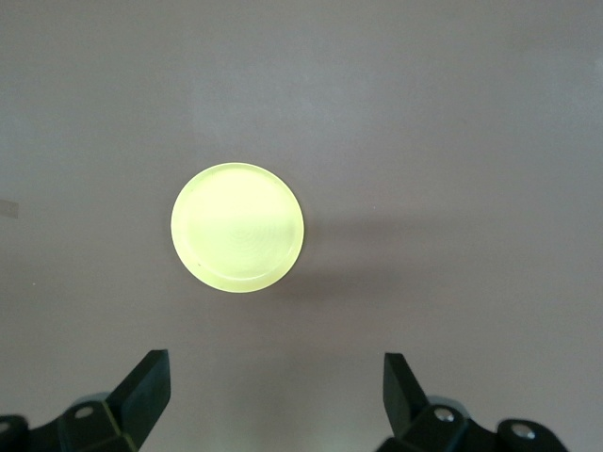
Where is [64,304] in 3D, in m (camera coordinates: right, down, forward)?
(-0.363, 0.117, 0.549)

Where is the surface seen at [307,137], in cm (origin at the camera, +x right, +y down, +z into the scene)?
(0.5, -12.4, 50.3)

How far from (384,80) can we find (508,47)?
0.17 m

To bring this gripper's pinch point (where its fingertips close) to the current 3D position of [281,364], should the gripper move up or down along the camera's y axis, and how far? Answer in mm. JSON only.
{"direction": "down", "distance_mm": 154}

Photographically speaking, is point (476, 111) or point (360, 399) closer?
point (476, 111)

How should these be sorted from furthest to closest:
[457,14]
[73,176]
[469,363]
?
[469,363]
[73,176]
[457,14]

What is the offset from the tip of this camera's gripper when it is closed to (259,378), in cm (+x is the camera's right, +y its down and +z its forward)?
(-5.9, 17.7, 40.6)

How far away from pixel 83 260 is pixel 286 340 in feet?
1.07

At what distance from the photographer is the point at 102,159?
0.51 metres

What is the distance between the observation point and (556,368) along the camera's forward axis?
0.56 m

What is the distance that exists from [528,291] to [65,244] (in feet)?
2.26

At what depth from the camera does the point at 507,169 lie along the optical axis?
0.51 m

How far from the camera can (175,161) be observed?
51.0cm

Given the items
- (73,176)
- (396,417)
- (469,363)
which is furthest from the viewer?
(469,363)

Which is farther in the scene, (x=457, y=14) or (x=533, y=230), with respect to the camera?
(x=533, y=230)

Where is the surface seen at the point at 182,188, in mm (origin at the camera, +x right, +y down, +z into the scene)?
(-173, -55, 517)

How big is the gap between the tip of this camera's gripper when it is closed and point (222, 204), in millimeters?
381

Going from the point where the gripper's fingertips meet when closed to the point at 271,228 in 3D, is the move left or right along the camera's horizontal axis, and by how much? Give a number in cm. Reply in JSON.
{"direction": "left", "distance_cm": 3.5}

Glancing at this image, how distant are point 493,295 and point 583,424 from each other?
272 mm

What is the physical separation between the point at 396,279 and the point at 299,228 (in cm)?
16.3

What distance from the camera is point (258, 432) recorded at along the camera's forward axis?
1.930ft

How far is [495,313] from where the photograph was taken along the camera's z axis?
547mm

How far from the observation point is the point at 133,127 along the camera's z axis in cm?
50.2

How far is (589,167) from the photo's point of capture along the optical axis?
50.7 centimetres

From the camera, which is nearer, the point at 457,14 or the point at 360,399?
the point at 457,14

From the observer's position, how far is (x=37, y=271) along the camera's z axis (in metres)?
0.54

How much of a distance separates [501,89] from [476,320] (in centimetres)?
33.3
